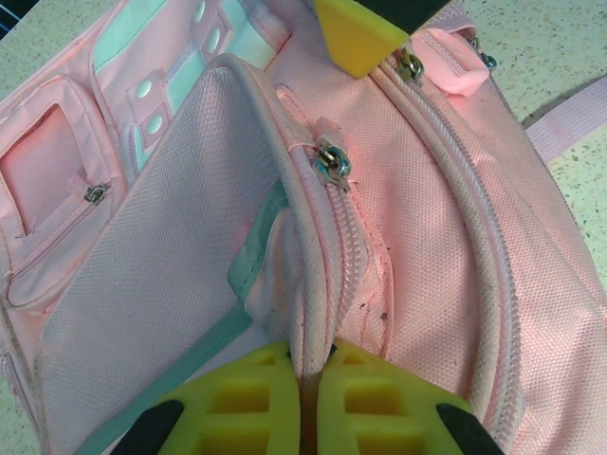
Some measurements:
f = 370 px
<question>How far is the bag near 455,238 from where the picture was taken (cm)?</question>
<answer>10.0 cm</answer>
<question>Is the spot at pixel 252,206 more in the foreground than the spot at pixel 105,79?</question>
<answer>Yes</answer>
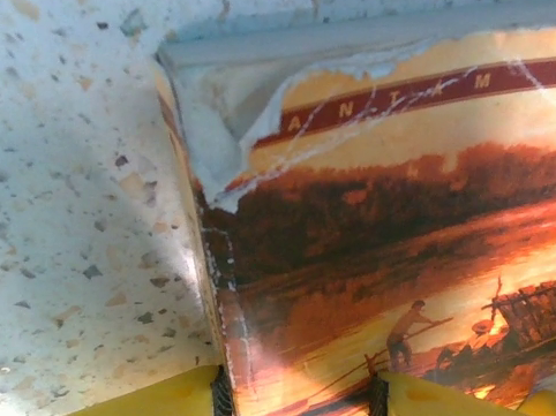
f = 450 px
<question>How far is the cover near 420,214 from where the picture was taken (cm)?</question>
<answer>6.9 cm</answer>
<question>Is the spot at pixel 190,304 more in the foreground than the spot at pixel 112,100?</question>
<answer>No</answer>
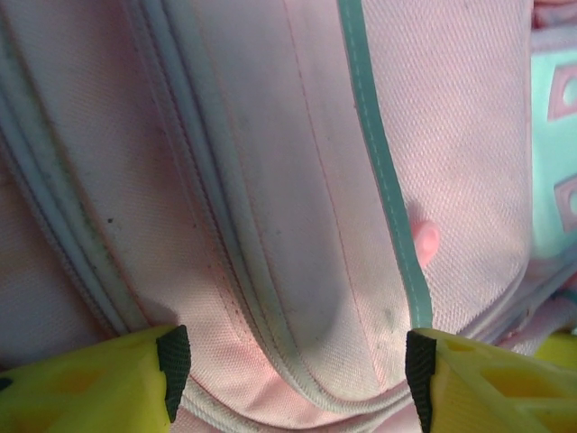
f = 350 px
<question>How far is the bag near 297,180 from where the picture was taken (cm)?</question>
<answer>8.9 cm</answer>
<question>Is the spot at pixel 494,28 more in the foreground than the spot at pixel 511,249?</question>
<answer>Yes</answer>
